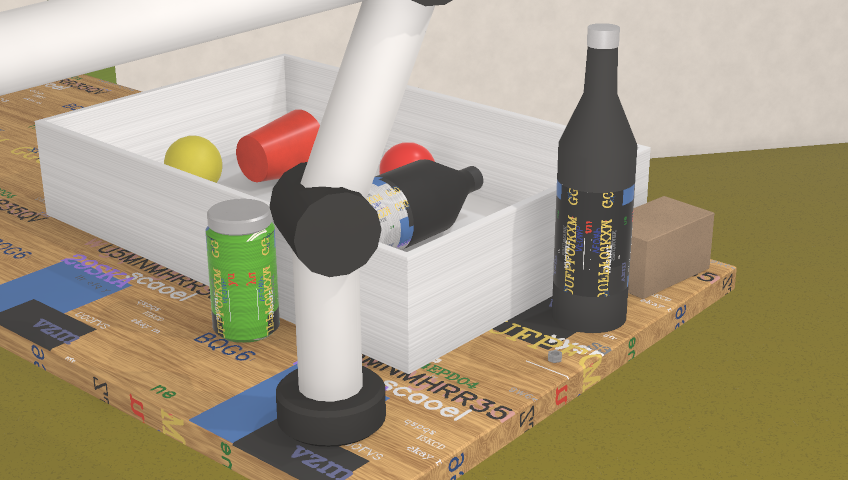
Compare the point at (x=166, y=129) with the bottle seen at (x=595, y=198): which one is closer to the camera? That's the bottle seen at (x=595, y=198).
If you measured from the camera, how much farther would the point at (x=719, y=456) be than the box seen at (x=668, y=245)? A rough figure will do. It's 1.2 m farther away.
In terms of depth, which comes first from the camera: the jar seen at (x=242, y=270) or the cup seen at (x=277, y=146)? The jar is nearer the lens.
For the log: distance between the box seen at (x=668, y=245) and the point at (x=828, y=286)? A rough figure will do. That's roughly 2.1 m.
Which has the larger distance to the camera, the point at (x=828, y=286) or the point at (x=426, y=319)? The point at (x=828, y=286), it's more distant.
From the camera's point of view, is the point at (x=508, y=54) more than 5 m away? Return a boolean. false
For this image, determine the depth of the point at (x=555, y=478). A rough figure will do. 2.5 m or so.
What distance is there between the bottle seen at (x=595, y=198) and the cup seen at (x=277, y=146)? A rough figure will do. The distance is about 0.5 m.
